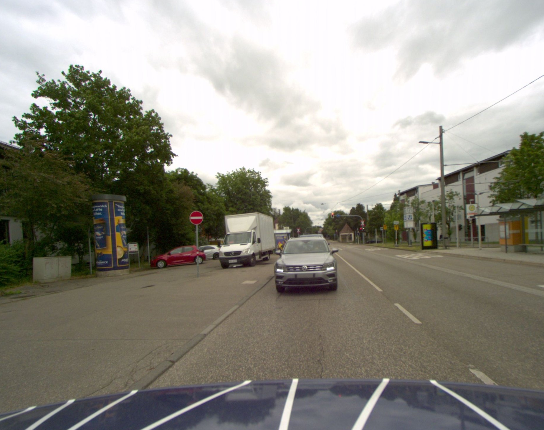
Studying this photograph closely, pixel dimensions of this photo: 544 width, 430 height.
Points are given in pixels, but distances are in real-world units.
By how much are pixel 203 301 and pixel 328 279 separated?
3.61m

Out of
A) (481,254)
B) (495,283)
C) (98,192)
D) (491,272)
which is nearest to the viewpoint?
(495,283)

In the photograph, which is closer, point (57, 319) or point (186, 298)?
point (57, 319)

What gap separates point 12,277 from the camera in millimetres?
13582

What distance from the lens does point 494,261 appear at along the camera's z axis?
11972 millimetres

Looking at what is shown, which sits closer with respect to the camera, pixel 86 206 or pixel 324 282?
pixel 324 282

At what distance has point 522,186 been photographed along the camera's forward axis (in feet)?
83.2

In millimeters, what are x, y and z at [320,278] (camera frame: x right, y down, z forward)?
(1356, 1767, 7122)

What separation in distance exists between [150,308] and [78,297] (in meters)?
4.17

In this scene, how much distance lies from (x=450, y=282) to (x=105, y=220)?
1564cm

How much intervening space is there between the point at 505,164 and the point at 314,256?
33.4 metres

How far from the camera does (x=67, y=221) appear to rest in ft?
47.3

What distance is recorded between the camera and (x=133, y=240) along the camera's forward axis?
2477 cm

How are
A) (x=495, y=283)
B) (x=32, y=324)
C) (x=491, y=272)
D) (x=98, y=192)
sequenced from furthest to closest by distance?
(x=98, y=192), (x=491, y=272), (x=495, y=283), (x=32, y=324)

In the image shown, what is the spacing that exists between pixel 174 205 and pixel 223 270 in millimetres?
10291

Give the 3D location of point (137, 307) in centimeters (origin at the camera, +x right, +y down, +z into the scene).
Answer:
(-356, 250, 727)

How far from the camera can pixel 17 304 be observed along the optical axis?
8989 millimetres

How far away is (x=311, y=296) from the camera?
7.48 meters

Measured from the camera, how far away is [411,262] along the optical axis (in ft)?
51.4

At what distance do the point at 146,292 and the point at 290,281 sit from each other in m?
5.53

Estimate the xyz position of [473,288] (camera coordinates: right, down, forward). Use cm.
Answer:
(613, 223, 743)

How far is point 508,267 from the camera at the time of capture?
10.8m
